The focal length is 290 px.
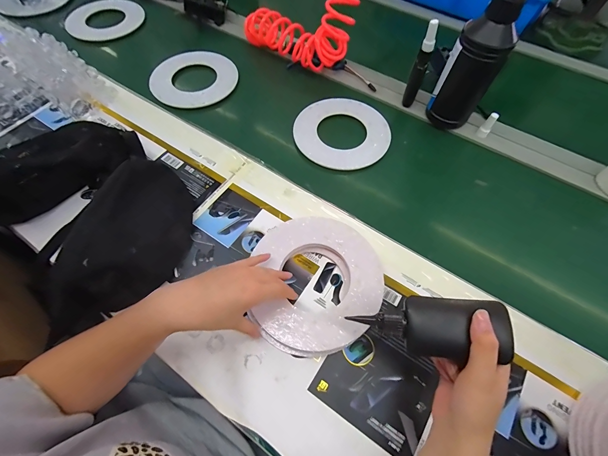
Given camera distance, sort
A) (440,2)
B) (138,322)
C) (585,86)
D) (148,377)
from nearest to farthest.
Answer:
(138,322) → (148,377) → (440,2) → (585,86)

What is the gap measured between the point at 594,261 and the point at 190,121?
2.762 feet

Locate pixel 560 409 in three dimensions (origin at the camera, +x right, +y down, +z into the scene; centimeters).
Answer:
(32.2, 22.8, 36.2)

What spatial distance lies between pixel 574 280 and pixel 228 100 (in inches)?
31.13

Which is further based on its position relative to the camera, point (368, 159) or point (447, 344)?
point (368, 159)

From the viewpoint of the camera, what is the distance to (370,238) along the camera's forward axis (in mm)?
477

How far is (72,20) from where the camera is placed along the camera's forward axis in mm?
750

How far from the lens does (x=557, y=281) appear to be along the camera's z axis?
22.28 inches

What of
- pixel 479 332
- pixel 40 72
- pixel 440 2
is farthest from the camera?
pixel 440 2

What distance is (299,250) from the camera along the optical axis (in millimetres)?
446

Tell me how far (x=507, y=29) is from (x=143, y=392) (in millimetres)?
829

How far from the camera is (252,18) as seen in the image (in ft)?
2.08

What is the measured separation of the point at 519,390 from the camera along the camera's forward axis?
373mm

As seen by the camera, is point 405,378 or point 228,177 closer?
point 405,378

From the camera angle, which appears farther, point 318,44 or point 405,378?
point 318,44

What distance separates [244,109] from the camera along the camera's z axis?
67.5cm

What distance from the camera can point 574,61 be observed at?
79.7 cm

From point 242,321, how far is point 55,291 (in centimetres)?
25.1

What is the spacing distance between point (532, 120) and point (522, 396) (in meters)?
1.30

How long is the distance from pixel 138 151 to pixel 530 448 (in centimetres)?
69.1

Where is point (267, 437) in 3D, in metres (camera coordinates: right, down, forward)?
(-0.044, 0.254, 0.349)

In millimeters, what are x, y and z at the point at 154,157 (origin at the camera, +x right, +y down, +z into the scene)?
(-286, -134, 549)

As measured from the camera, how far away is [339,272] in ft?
1.47
